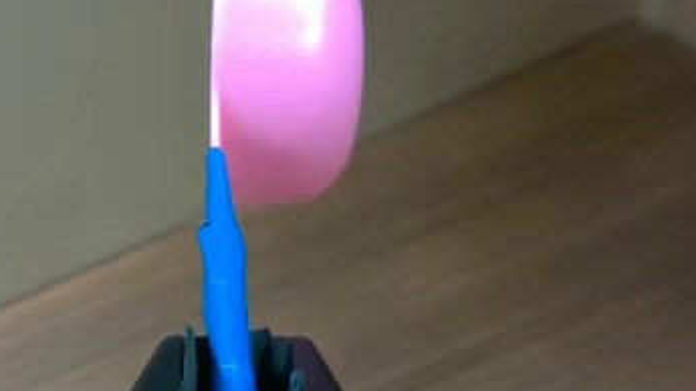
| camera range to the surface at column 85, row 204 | 55.9cm |
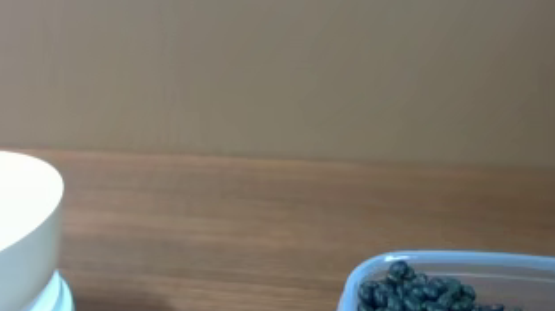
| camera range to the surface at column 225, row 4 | 58.8cm |
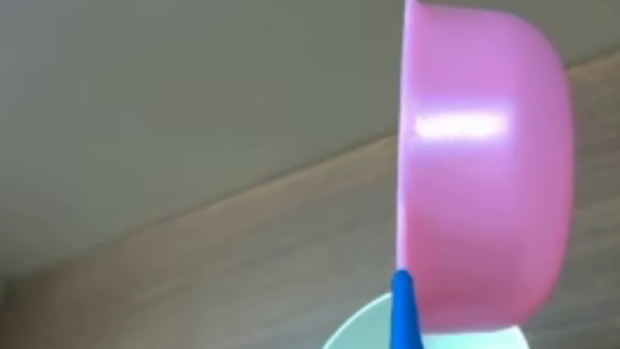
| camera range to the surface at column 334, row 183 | 72.8cm |
